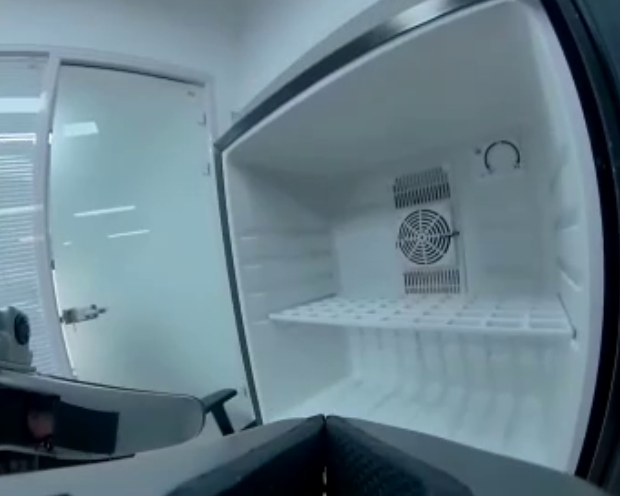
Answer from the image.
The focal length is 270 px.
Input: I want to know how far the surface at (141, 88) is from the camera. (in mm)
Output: 1375 mm
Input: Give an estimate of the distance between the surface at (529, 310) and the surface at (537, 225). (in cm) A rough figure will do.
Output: 14 cm
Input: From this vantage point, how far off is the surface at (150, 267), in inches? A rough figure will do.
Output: 52 in
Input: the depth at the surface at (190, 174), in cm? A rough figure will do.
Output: 155 cm
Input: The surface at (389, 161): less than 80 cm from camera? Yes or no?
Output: yes
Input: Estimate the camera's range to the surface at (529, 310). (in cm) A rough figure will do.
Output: 21 cm
